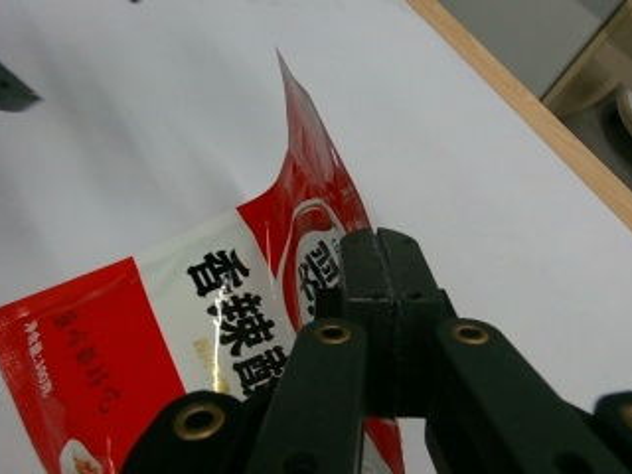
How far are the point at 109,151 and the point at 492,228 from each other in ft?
0.860

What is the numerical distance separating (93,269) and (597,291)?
32.9 centimetres

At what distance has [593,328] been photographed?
0.282 m

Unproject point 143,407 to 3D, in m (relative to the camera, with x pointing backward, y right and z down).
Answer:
(-0.185, -0.073, 0.072)

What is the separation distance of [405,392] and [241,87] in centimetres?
28.8

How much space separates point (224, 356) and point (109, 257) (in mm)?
80

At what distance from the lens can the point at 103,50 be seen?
0.307 meters

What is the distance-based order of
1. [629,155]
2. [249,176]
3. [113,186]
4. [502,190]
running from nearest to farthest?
1. [113,186]
2. [249,176]
3. [502,190]
4. [629,155]

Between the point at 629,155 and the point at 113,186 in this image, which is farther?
the point at 629,155

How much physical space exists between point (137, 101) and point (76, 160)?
0.203 feet

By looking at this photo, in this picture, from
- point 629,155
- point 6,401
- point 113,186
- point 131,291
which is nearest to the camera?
point 6,401

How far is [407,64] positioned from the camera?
0.398m

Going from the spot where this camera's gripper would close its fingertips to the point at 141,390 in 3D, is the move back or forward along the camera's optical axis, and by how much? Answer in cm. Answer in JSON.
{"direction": "forward", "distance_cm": 7.7}

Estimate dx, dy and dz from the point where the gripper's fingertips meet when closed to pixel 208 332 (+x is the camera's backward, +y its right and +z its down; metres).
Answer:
(-0.101, -0.067, 0.040)

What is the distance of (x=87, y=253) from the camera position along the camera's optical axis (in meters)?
0.225

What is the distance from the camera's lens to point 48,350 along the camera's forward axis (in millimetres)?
190

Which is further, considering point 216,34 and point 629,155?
point 629,155

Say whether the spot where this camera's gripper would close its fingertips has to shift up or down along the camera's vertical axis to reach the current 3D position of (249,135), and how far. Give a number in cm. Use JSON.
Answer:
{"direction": "up", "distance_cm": 7.7}

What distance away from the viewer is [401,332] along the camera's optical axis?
0.082 meters

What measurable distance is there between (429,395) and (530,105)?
46.1 cm

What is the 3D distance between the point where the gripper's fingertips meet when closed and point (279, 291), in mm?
127

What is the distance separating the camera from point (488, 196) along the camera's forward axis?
1.074 ft

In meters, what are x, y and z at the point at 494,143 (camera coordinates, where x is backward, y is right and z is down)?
(-0.367, 0.157, -0.082)

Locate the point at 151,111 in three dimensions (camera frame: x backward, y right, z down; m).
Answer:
(-0.288, -0.108, -0.083)

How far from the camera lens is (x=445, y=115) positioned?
370mm

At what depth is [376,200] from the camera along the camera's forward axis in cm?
29.5

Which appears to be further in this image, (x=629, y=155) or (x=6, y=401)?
(x=629, y=155)
